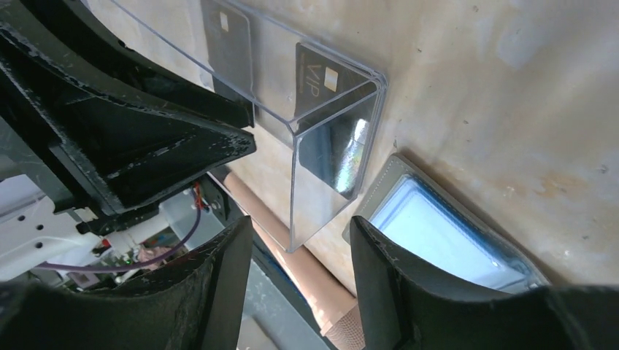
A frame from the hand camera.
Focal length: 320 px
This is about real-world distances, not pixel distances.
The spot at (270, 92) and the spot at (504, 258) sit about 17.6 cm from each other.
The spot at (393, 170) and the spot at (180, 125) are 11.6 cm apart.
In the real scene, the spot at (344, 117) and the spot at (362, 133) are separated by 1.4 cm, point to point.
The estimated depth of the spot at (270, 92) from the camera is 22.9 cm.
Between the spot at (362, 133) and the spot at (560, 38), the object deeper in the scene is the spot at (362, 133).
